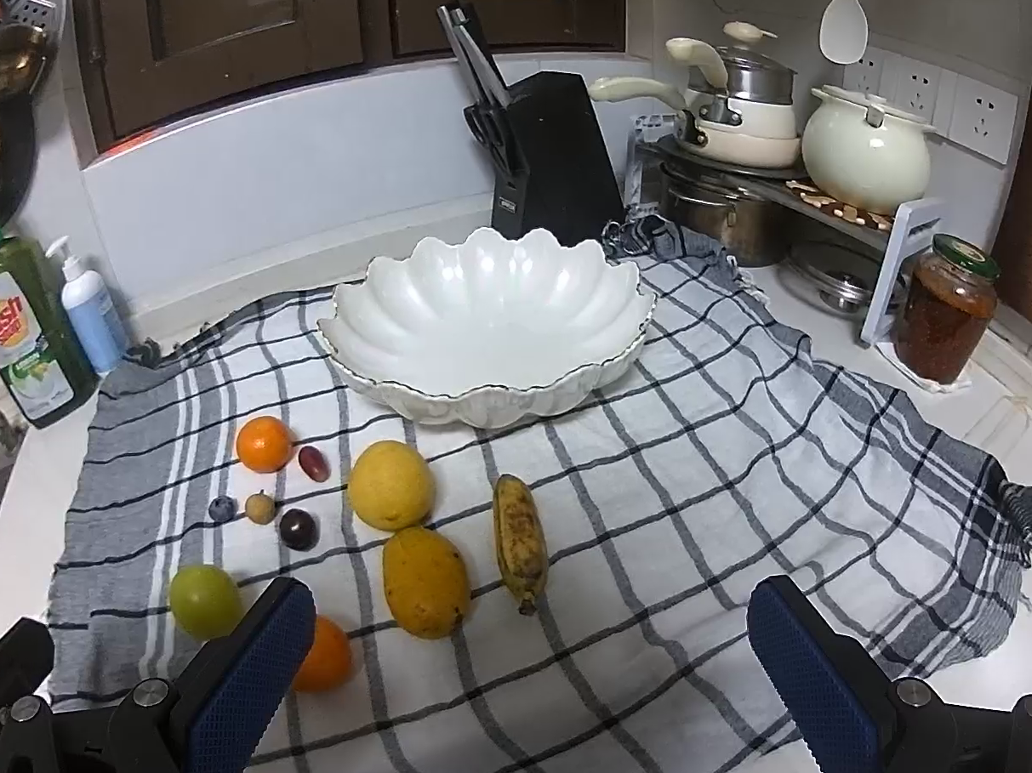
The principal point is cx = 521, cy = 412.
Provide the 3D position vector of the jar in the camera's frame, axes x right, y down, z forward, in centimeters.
(41.7, -10.4, 39.9)
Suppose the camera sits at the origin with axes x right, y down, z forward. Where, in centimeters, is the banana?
(-0.6, 6.7, 30.4)
